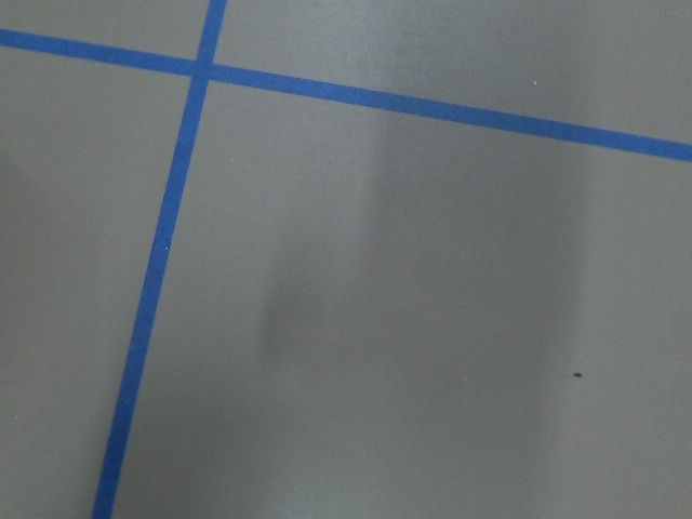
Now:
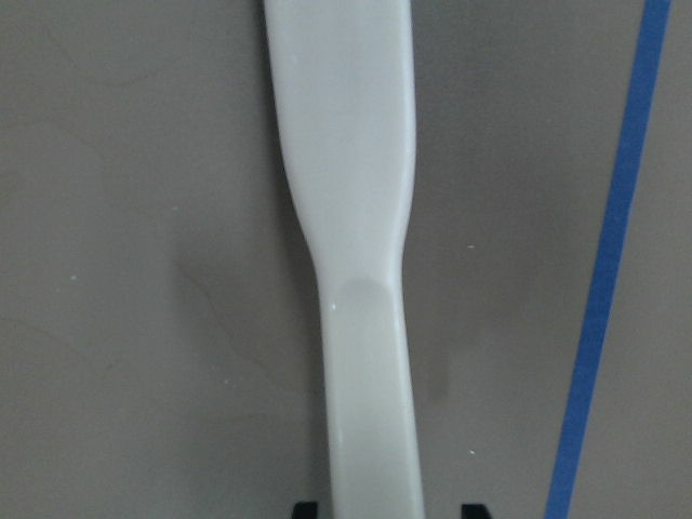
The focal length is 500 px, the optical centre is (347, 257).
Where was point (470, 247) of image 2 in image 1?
[19, 419]
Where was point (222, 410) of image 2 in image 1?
out of view
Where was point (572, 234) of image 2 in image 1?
[95, 413]
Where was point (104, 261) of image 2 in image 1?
out of view
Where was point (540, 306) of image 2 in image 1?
[68, 469]
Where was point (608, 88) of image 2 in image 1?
[125, 307]
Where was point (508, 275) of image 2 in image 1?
[45, 442]
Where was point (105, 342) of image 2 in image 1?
out of view
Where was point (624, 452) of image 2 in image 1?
out of view
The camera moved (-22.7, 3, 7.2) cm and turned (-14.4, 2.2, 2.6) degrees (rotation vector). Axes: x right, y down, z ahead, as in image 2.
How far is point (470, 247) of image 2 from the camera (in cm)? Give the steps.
Same point in image 1: (19, 419)
Lens distortion: small
Corrected for the turn = (19, 419) rotated by (14.4, -2.2, -2.6) degrees = (13, 305)
Parallax in x = 13 - 470 = -457 px
Pixels from centre = 13 - 347 = -334 px
Depth = (focal length × move right - pixels from centre × move ahead) / parallax = (500 × (-22.7) - (-334) × 7.2) / (-457) = (-11350 - (-2404.8)) / (-457) = -8945.2 / (-457) = 19.6 cm
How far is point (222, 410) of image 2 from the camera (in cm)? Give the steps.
Same point in image 1: out of view, so can't triangulate
Estimated depth ≈ 20.1 cm
